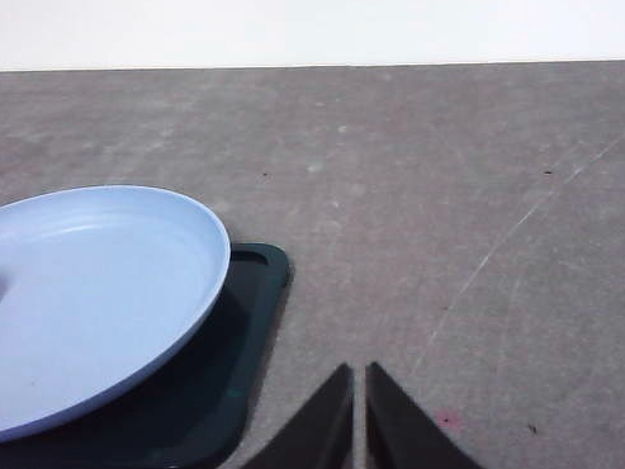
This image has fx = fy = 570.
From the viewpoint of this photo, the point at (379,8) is 65.0 cm away.
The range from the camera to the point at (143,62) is 72.0 cm.
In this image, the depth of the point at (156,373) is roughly 28.3 cm.
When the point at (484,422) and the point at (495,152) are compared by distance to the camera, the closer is the point at (484,422).
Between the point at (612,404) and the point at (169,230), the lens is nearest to the point at (612,404).
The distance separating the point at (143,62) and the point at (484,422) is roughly 62.1 cm.
